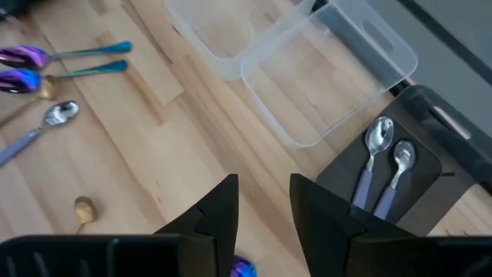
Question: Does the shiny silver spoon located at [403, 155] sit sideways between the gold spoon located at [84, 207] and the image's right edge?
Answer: Yes.

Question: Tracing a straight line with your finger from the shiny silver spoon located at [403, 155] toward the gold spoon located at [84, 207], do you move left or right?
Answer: Left.

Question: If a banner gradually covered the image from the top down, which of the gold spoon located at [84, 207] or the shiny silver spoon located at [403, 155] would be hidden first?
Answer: The shiny silver spoon.

